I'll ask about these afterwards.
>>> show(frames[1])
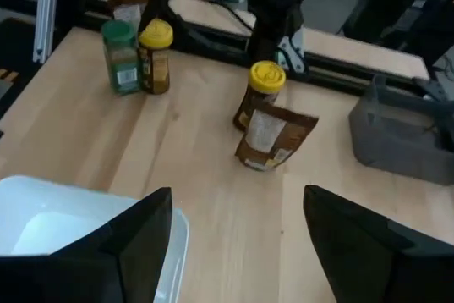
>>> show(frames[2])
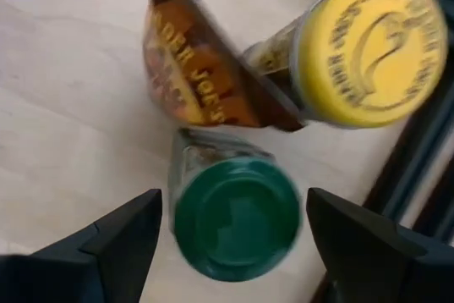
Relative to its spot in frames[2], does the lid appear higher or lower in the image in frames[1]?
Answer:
higher
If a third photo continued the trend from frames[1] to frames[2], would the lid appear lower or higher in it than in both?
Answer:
lower
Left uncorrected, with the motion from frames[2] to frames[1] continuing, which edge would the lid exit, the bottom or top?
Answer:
top
